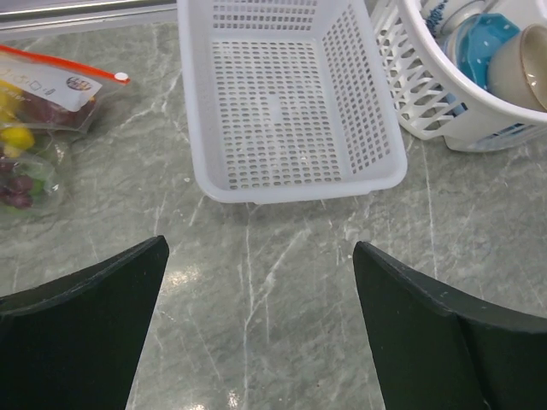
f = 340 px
**Which side, right or left, should the arm veer to avoid clipping the orange-red zipper strip near [49, 60]?**
right

**Which way should the camera pan to push the orange-red zipper strip near [49, 60] further from the centre of the view, left or right?**
right

